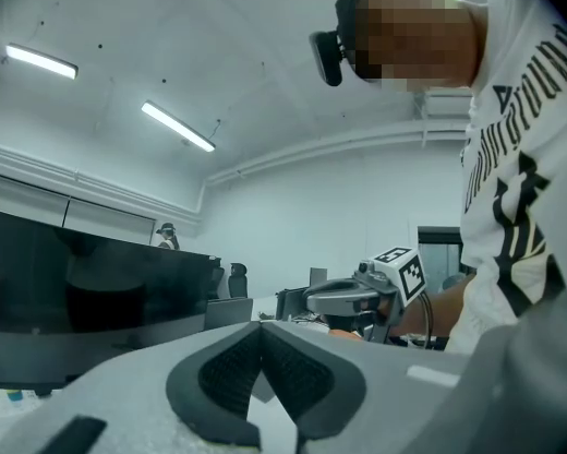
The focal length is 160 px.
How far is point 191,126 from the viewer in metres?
2.470

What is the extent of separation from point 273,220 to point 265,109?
69.96 inches

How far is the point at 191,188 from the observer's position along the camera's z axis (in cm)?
349.0

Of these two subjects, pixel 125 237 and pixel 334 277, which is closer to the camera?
pixel 334 277

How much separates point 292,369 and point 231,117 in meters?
3.107

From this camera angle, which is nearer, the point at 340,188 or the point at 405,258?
the point at 405,258

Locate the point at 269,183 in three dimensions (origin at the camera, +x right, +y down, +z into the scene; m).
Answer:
(-0.241, -0.801, 3.010)

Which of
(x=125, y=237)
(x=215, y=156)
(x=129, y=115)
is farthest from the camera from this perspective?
(x=215, y=156)

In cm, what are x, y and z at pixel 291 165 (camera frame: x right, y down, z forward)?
(15.9, -109.6, 287.6)

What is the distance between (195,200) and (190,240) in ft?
3.257

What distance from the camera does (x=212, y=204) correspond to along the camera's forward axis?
374.3 cm

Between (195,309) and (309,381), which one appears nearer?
(309,381)

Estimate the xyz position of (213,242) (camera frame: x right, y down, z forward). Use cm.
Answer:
(-152.4, 33.3, 335.1)

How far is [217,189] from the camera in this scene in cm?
380.7

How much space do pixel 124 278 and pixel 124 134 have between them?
374.2cm

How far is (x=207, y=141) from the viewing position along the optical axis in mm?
2174

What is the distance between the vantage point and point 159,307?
1.082 feet

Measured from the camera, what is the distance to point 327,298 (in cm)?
21.9

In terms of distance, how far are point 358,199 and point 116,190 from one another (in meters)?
3.749

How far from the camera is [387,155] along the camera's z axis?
2.115 metres

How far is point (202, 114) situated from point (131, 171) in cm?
177.4

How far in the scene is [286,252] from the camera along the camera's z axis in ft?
8.125

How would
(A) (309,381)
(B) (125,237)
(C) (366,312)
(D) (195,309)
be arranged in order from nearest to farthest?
(A) (309,381) → (C) (366,312) → (D) (195,309) → (B) (125,237)
